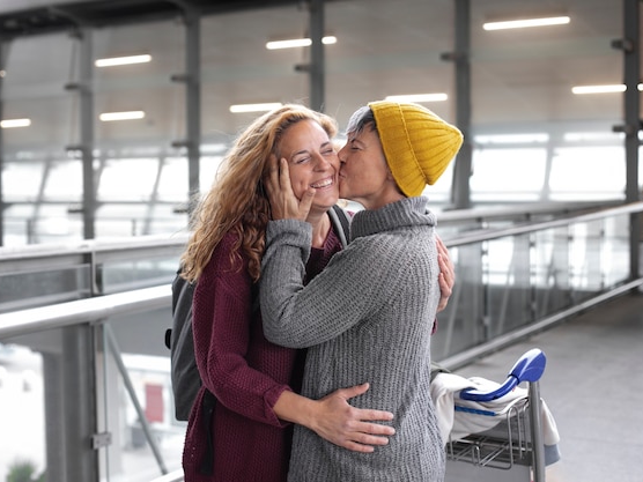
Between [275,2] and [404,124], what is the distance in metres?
10.5

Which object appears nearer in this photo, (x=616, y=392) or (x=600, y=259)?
(x=616, y=392)

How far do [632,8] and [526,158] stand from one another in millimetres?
1973

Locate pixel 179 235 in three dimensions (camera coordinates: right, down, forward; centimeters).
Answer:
(-101, -4, 652)

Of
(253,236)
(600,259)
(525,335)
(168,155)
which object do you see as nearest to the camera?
(253,236)

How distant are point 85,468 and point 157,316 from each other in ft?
1.98

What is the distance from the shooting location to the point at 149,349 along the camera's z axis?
3.53 meters

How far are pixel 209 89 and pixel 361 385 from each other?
10836mm

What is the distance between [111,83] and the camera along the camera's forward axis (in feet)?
41.8

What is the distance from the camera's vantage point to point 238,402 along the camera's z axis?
61.0 inches

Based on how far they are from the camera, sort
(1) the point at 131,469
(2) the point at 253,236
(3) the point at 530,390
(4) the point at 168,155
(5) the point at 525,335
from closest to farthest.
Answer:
(2) the point at 253,236, (3) the point at 530,390, (1) the point at 131,469, (5) the point at 525,335, (4) the point at 168,155

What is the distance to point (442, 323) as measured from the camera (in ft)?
19.1

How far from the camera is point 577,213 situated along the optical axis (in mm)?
10169

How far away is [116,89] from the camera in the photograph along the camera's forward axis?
12.7 metres

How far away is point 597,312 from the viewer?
27.1 ft

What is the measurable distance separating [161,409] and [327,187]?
269 cm

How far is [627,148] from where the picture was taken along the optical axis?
10.2 m

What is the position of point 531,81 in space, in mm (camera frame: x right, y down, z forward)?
(2380, -1810, 10429)

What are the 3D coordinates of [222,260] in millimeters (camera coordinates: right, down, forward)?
(-172, 34, 1590)

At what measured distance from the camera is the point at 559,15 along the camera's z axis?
10206 millimetres

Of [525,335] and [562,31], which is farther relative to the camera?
[562,31]

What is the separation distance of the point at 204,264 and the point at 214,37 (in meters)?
10.8

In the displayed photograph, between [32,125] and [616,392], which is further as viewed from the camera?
[32,125]
